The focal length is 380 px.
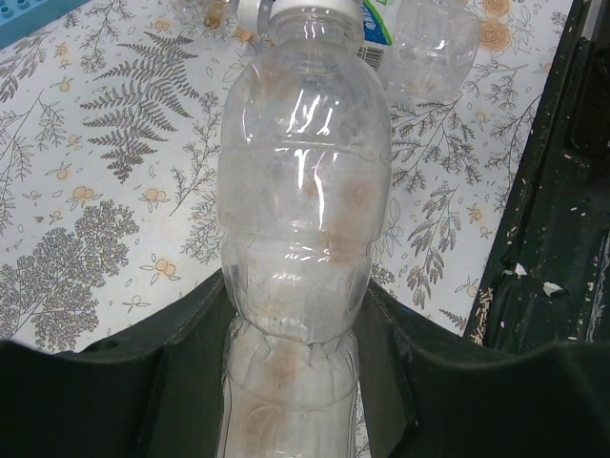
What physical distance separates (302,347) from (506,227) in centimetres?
27.7

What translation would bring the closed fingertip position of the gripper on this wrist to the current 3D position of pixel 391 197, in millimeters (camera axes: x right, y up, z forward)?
(79, 47, 161)

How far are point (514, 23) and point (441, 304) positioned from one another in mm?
297

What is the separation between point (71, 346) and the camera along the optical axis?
0.889 ft

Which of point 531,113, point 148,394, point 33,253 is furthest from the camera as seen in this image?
point 531,113

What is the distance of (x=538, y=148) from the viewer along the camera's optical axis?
1.084 ft

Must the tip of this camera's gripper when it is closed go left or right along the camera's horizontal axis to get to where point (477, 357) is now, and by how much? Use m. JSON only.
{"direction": "right", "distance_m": 0.033}

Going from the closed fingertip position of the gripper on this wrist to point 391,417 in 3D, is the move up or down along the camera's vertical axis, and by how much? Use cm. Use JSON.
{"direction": "down", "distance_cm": 2.2}

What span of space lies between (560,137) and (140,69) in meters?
0.389

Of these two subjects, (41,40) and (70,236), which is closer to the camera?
(70,236)

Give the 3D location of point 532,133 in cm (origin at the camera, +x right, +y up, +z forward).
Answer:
(21.2, 9.0, 33.4)

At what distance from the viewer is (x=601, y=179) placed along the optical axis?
0.323 meters

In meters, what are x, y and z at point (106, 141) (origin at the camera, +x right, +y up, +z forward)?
(-0.165, 0.078, 0.321)

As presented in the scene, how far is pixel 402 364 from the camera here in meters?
0.073

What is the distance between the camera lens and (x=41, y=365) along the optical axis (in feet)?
0.131

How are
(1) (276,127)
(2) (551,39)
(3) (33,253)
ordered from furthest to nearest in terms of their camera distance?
(2) (551,39), (3) (33,253), (1) (276,127)

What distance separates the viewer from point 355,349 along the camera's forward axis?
11.4 cm

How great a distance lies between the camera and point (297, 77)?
99mm

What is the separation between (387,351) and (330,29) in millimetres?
90

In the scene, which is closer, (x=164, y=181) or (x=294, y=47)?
(x=294, y=47)

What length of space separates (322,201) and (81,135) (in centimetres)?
31.1

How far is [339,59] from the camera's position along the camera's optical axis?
4.06 inches

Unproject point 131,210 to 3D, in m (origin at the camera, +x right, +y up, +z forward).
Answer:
(-0.135, 0.018, 0.303)

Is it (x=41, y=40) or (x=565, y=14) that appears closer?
(x=41, y=40)

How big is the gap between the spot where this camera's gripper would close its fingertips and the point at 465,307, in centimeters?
19.2

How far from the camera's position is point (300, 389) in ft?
0.314

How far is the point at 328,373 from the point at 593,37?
17.95 inches
